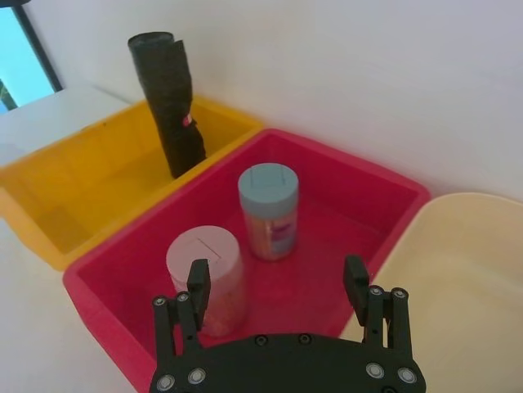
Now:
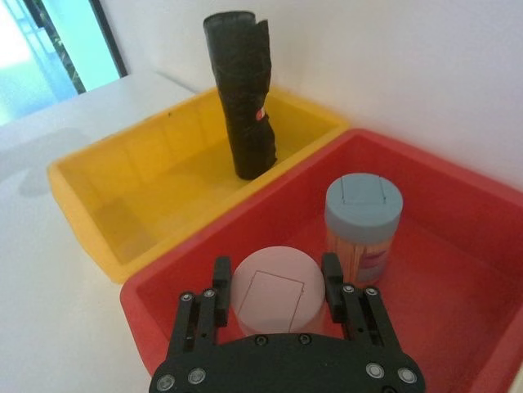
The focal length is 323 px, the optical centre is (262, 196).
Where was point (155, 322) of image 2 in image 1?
[96, 295]
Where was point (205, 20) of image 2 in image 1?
[129, 40]
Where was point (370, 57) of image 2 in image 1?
[274, 69]
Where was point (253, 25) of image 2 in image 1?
[171, 45]
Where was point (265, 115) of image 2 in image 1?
[193, 121]
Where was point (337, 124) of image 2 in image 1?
[253, 125]
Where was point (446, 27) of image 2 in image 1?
[323, 46]
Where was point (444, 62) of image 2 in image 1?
[327, 72]
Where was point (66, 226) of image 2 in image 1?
[5, 235]
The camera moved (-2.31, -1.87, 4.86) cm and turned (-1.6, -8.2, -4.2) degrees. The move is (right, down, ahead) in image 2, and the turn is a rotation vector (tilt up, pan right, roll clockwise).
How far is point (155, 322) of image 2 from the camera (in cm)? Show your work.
In image 1: (96, 295)
Lens distortion: small
Corrected for the turn = (96, 295) rotated by (1.6, 8.2, 4.2) degrees = (146, 270)
Disparity in y = 270 - 322 = -52 px
Pixels from centre = 270 - 196 = 74 px
Depth = (focal length * move down - pixels from centre * move ahead) / disparity = (323 * (-1.87) - 74 * 4.86) / (-52) = (-604.01 - 359.64) / (-52) = -963.65 / (-52) = 18.5 cm
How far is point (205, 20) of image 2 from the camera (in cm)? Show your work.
In image 1: (129, 40)
Lens distortion: small
Corrected for the turn = (129, 40) rotated by (1.6, 8.2, 4.2) degrees = (190, 29)
Disparity in x = 190 - 205 = -15 px
Pixels from centre = 190 - 262 = -72 px
Depth = (focal length * move right - pixels from centre * move ahead) / disparity = (323 * (-2.31) - (-72) * 4.86) / (-15) = (-746.13 - (-349.92)) / (-15) = -396.21 / (-15) = 26.4 cm
